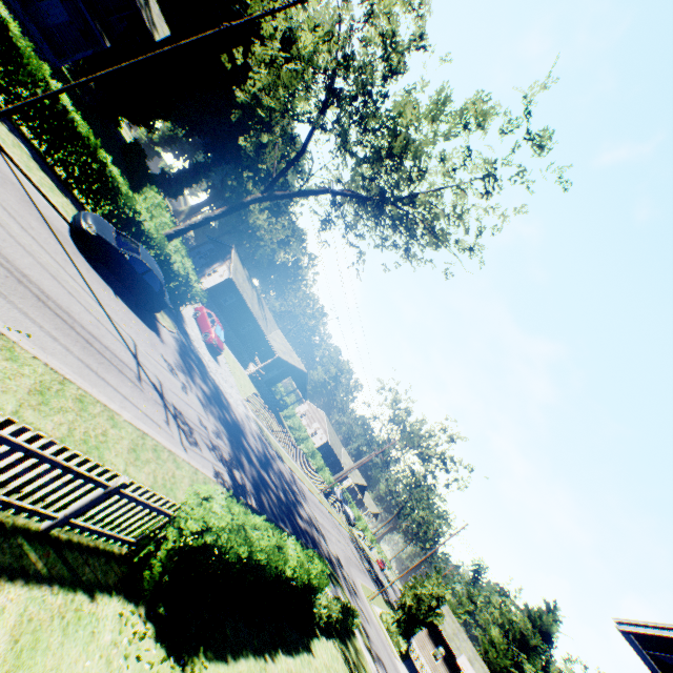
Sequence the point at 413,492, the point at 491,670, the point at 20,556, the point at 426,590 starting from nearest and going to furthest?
the point at 20,556, the point at 426,590, the point at 491,670, the point at 413,492

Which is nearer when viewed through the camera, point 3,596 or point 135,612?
point 3,596

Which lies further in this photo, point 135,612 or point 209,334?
point 209,334

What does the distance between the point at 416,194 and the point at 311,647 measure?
2237 cm

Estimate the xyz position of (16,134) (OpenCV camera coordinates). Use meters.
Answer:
(-12.30, -7.77, 12.92)

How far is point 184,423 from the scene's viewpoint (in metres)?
12.9

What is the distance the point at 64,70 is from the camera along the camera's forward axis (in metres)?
39.8

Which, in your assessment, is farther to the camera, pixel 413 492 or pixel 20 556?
pixel 413 492

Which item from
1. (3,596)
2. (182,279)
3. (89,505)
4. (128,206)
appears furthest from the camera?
(182,279)

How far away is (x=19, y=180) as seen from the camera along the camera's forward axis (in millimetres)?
11141

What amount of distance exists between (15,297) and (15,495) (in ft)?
16.1

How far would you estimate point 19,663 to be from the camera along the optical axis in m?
3.86

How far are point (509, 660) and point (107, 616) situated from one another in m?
60.3

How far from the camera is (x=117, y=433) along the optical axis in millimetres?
8055

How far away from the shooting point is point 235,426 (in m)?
20.3

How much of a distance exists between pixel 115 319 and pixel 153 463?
6056 millimetres

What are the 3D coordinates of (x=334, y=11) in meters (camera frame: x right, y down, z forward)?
(-0.09, -18.66, 19.30)

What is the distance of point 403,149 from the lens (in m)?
16.9

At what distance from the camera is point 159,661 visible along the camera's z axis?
18.5 ft

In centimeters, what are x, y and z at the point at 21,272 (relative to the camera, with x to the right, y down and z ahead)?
(-772, -156, 825)

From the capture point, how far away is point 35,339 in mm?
7359

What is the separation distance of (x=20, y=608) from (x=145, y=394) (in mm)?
7371

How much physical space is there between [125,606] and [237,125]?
57.6m
